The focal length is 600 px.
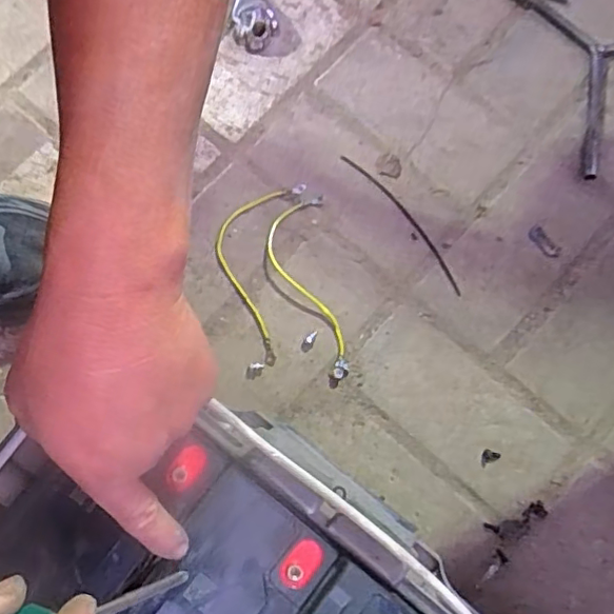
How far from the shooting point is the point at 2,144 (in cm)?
53.5

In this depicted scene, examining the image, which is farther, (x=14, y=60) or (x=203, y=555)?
(x=14, y=60)

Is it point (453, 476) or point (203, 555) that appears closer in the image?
point (203, 555)

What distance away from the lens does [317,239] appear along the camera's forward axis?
1.835 ft

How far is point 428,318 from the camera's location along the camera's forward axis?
1.825 feet

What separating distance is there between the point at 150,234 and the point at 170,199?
0.65 inches

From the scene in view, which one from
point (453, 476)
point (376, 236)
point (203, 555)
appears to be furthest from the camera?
point (376, 236)

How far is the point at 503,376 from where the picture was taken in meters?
0.548

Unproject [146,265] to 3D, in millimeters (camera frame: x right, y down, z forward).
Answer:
(-62, -15, 221)

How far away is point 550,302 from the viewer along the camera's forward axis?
572 mm

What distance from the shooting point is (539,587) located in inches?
19.46

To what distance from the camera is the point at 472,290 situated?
0.567 m

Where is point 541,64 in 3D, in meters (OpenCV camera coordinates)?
(0.210, -0.222, 0.636)

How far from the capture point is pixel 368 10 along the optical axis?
0.635m

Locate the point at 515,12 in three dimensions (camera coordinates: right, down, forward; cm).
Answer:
(18.9, -27.8, 65.2)

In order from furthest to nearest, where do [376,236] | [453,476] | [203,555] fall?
[376,236] > [453,476] > [203,555]

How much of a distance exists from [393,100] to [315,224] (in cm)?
14.7

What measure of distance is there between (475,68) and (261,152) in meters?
0.221

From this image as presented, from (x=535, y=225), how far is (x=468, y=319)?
107 mm

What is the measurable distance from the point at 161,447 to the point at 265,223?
32.8cm

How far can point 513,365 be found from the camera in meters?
0.551

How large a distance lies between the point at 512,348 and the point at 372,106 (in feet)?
0.845
